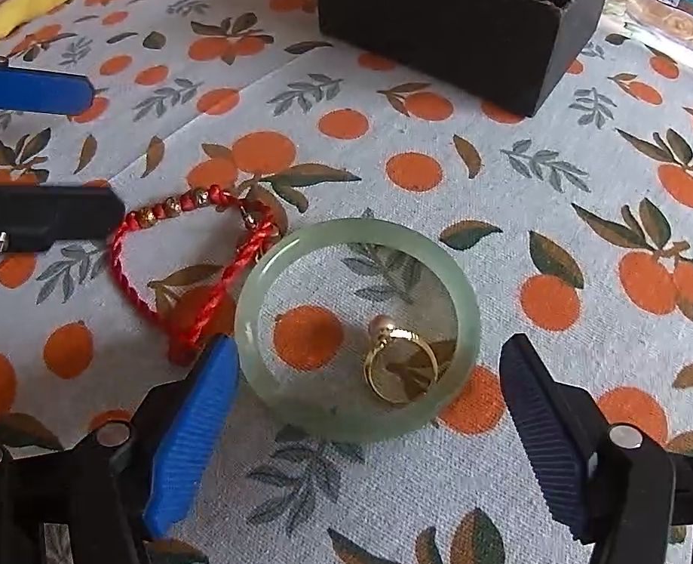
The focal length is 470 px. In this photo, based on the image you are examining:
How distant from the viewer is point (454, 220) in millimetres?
158

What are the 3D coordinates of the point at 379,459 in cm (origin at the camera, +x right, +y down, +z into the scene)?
(0.8, 4.7, 11.7)

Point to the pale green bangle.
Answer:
(357, 328)

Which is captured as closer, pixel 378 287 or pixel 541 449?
pixel 541 449

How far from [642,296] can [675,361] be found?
0.03 metres

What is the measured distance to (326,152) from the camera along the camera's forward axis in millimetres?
176

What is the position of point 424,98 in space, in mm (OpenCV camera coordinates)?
(35, -82, 194)

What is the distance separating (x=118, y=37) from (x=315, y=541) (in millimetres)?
292

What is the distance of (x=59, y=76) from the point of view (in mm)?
156

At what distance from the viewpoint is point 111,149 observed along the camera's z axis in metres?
0.18

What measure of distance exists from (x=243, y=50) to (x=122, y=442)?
0.21 meters

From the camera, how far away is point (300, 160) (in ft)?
0.57

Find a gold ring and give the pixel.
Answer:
(400, 366)

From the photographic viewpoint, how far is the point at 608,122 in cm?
18.8

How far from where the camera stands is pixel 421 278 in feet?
0.48

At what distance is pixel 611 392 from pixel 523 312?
0.04 metres

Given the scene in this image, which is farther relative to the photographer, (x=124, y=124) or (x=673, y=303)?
(x=124, y=124)

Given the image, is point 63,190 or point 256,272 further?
point 256,272

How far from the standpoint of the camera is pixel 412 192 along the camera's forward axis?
0.17m
